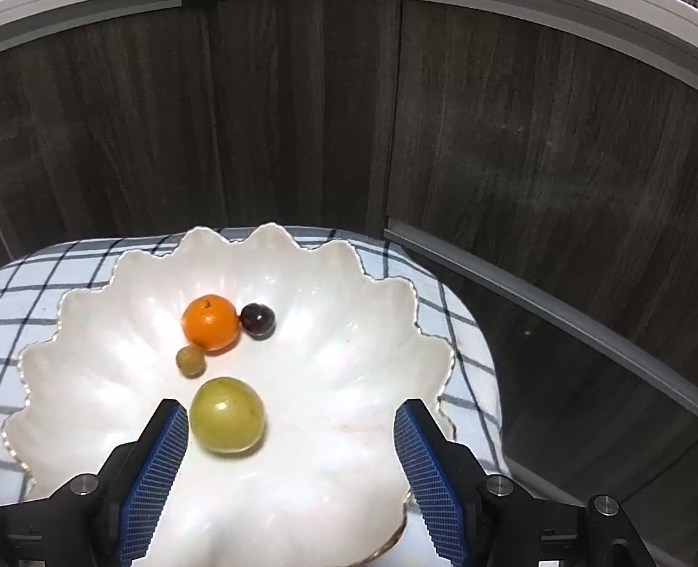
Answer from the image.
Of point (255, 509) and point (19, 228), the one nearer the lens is point (255, 509).
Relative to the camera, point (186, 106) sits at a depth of 62.4 cm.
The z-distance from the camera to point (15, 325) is 29.4 cm.
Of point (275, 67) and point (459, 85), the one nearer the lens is point (459, 85).
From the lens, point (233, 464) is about 22.9 cm away.
